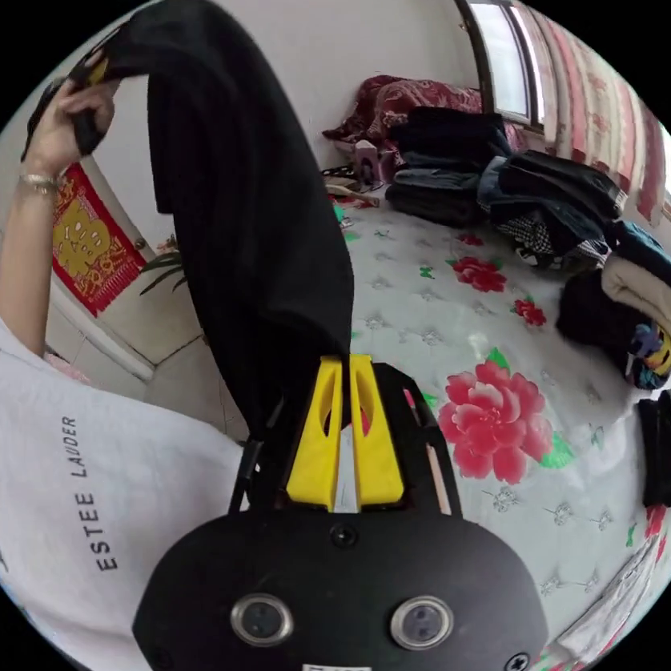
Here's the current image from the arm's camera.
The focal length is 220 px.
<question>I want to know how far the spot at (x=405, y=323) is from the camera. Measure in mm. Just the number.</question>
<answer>433</answer>
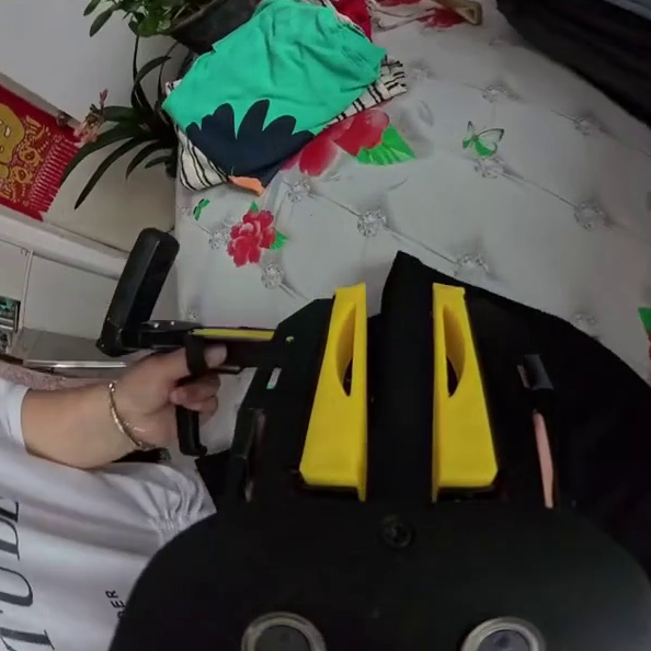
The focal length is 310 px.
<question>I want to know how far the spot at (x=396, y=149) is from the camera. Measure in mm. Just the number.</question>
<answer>310</answer>
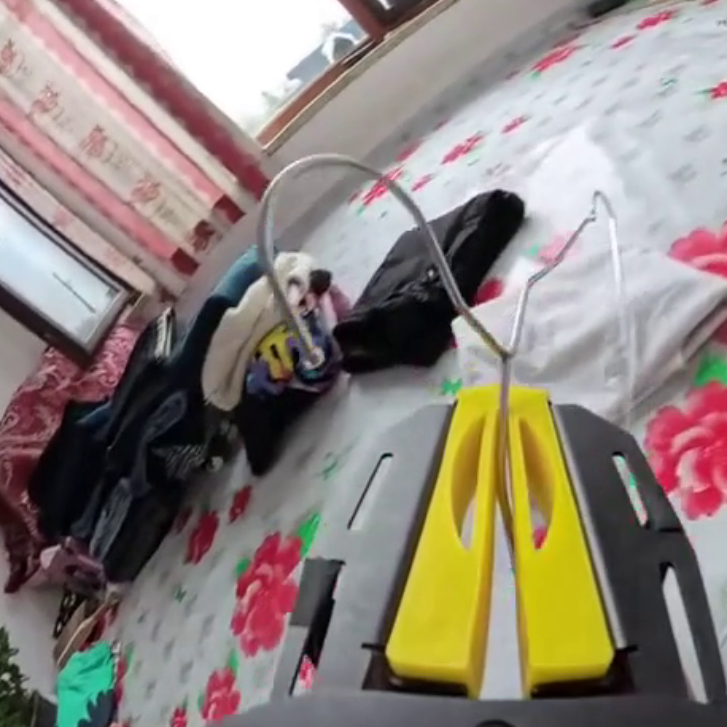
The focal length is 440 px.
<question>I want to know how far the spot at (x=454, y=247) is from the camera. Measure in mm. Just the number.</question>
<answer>695</answer>
